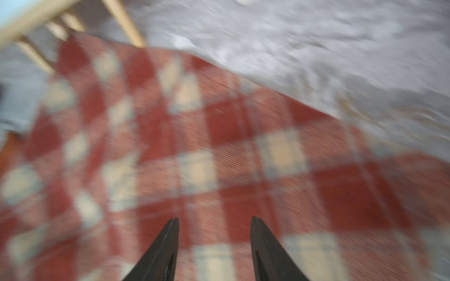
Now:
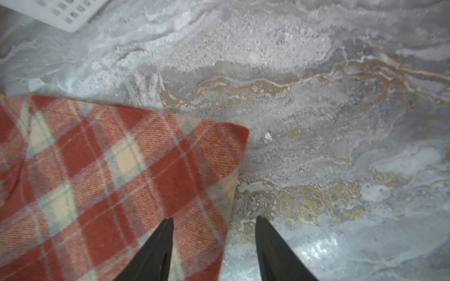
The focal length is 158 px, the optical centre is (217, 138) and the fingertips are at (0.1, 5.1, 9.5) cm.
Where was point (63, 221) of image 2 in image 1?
[198, 185]
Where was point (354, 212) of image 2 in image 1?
out of view
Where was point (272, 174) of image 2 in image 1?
out of view
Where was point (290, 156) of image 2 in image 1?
out of view
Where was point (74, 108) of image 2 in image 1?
[232, 82]
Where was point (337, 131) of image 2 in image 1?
out of view
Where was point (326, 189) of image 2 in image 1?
out of view
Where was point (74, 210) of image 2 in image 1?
[215, 180]
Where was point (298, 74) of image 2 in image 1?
out of view
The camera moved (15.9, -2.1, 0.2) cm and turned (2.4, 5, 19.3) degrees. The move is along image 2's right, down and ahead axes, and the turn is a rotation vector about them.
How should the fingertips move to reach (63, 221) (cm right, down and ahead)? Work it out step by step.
Same point in image 1: (198, 185)
Lens distortion: small
With the camera's turn undone = (198, 185) rotated by (-2.4, -5, -19.3) degrees = (202, 199)
Parallax in x = 202 - 63 = 139 px
Pixels from centre = 202 - 217 = -15 px
Depth = (focal length * move right - pixels from centre * move ahead) / parallax = (158 * 15.9 - (-15) * 0.2) / 139 = (2512.2 - (-3)) / 139 = 2515.2 / 139 = 18.1 cm
Right of the camera ≈ -17.7 cm
Down from the camera ≈ 8.9 cm
Offset = (right, down, depth) - fingertips = (-17.7, 8.9, 18.1) - (0.1, 5.1, 9.5) = (-17.8, 3.8, 8.6) cm
Would the fingertips close on that exact spot? no
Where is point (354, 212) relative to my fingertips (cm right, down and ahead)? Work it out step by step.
Same point in image 1: out of view, so can't triangulate
Depth ≈ 11.8 cm
Right of the camera ≈ 10.3 cm
Down from the camera ≈ 5.1 cm
Offset = (right, down, depth) - fingertips = (10.3, 5.1, 11.8) - (0.1, 5.1, 9.5) = (10.2, 0.0, 2.3) cm
Would the fingertips close on that exact spot? no
